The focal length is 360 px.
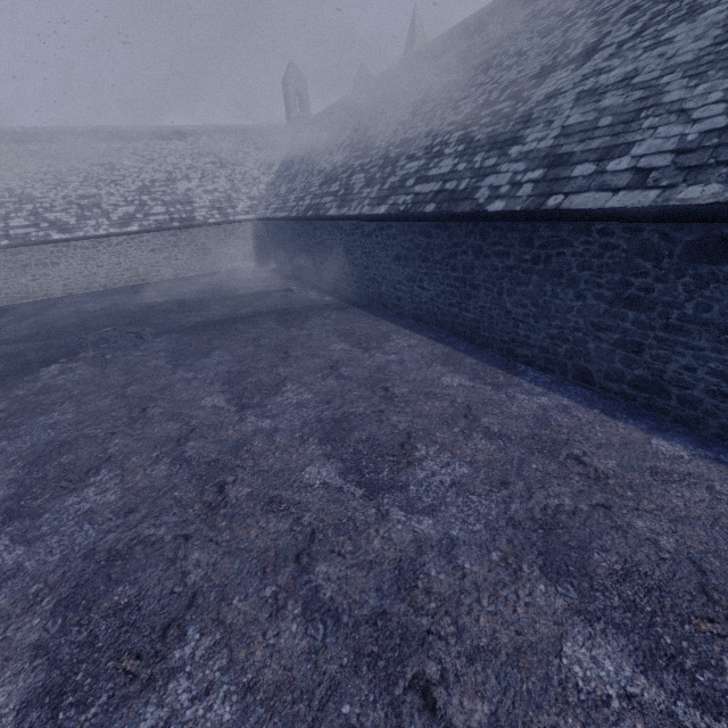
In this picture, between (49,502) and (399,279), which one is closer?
(49,502)

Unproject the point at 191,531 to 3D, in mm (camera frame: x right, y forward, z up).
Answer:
(-2007, 4238, -1954)

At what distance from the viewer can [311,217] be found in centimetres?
1462

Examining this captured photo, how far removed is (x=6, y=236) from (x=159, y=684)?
24365mm

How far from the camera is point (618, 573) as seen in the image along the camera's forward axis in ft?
11.0

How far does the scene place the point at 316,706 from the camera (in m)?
2.66

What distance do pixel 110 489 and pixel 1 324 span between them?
15.5 metres

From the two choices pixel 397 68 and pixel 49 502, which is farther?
pixel 397 68

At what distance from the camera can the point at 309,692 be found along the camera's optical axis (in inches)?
108

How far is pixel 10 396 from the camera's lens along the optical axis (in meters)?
8.26

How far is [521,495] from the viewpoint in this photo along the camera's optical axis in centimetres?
428

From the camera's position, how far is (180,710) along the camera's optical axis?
2.71 m

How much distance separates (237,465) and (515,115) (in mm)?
8970

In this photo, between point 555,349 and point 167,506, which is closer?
point 167,506

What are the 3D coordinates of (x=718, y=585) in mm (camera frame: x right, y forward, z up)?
(3084, 3168, -1926)

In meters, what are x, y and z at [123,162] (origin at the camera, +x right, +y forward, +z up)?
(-14.98, 22.67, 12.58)

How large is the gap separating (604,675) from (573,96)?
8679 millimetres

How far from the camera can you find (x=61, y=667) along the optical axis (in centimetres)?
305

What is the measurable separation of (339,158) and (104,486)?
15559 mm

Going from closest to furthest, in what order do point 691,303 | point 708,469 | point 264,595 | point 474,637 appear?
point 474,637 < point 264,595 < point 708,469 < point 691,303

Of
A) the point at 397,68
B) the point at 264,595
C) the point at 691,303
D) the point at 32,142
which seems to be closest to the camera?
the point at 264,595

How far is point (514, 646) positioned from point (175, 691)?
2674mm

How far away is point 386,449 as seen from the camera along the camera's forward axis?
5.28 metres
